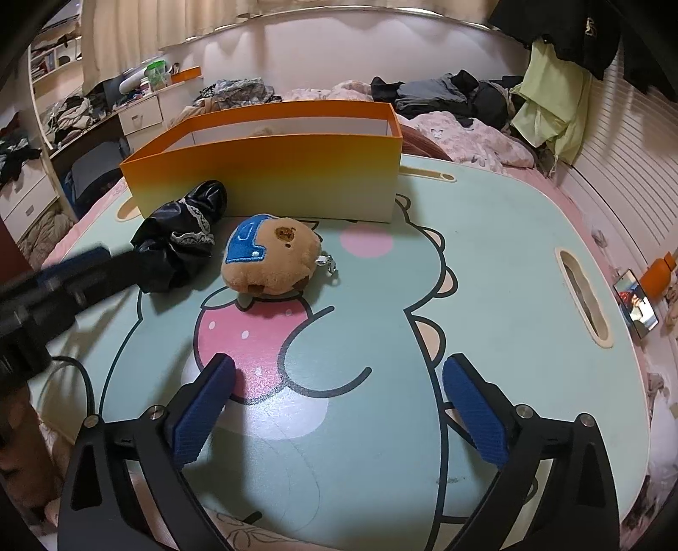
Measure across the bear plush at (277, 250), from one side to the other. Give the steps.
Actual size ≈ 4.1 cm
Edge pixels: (268, 294), (284, 218)
Size in the image = √((284 − 268)² + (294 − 218)²) = 78 px
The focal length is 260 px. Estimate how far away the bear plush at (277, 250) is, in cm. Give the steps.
Distance from the camera = focal length × actual size ÷ size in the image = 260 × 4.1 ÷ 78 = 13.7 cm
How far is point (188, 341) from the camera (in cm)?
12.4
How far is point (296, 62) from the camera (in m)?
0.996
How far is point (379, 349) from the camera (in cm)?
12.2
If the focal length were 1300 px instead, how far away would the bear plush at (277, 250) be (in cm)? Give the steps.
Distance from the camera = focal length × actual size ÷ size in the image = 1300 × 4.1 ÷ 78 = 68.3 cm
